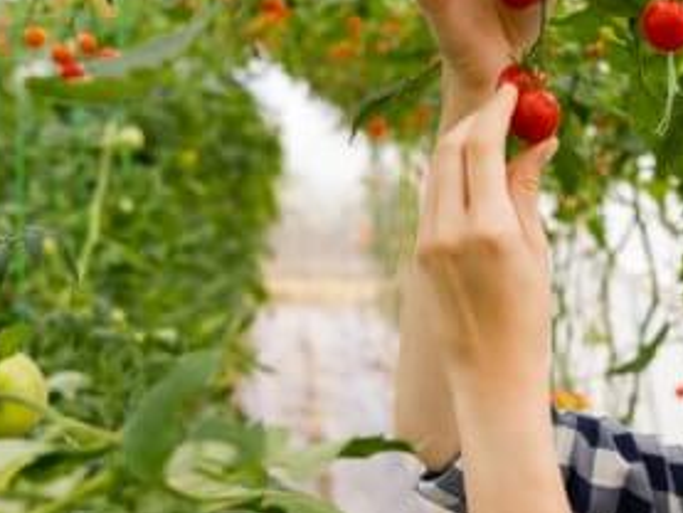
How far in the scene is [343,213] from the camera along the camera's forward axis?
941 centimetres

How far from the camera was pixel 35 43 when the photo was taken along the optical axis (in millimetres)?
1643

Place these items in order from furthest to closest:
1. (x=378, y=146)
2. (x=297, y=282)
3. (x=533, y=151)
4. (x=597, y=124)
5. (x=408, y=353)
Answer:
(x=297, y=282)
(x=378, y=146)
(x=597, y=124)
(x=408, y=353)
(x=533, y=151)

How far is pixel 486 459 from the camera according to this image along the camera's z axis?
0.68 meters

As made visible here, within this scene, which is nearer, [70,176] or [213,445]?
[213,445]

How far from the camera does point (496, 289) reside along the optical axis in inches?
26.1

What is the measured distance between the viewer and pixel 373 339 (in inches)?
241

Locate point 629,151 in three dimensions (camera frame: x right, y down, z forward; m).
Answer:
(0.48, -0.18, 2.00)

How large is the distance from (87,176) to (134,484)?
2075 mm

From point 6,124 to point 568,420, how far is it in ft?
8.01

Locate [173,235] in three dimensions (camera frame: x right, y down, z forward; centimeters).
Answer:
(-36, -4, 274)

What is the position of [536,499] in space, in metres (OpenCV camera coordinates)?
(0.11, 0.14, 0.66)

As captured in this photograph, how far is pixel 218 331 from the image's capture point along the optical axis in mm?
2692

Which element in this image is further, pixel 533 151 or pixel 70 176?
pixel 70 176

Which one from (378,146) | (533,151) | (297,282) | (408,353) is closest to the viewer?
(533,151)

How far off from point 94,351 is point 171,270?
90 cm

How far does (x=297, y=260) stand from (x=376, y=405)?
431 centimetres

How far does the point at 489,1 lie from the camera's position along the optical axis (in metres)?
0.79

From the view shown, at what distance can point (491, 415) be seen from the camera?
0.68 m

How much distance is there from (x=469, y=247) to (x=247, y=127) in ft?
9.80

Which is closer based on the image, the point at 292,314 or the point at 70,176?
the point at 70,176

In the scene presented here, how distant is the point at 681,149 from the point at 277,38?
2.70 meters

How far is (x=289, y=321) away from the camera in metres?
6.42
